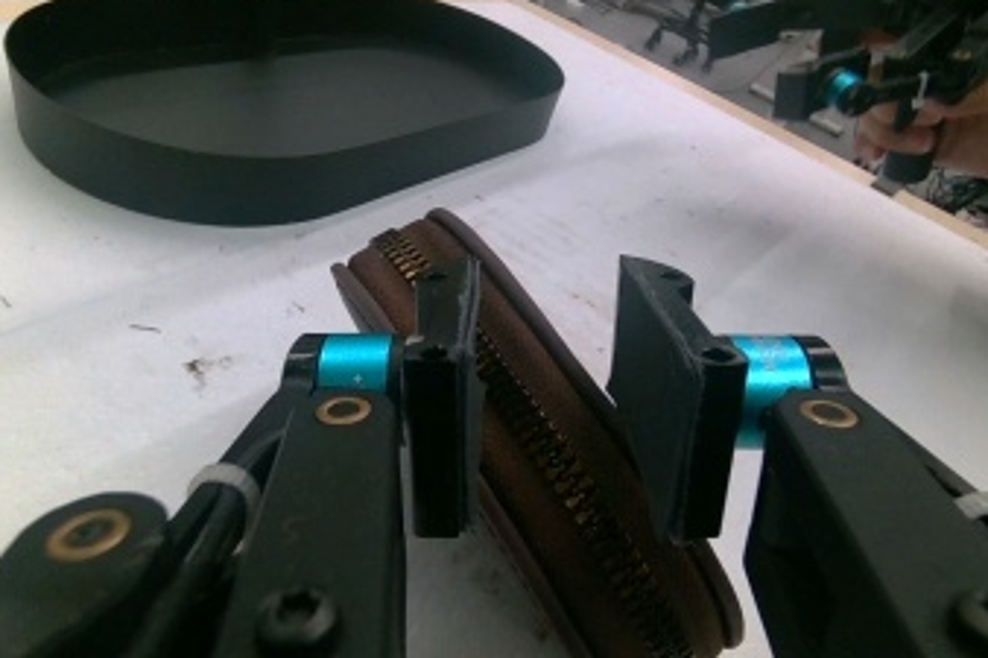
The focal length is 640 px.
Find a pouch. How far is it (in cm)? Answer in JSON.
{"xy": [574, 469], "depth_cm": 11.1}
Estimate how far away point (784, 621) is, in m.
0.073
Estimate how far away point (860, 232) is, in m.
0.417
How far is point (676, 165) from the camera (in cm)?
41.3
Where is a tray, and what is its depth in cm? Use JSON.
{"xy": [282, 176], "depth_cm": 23.5}
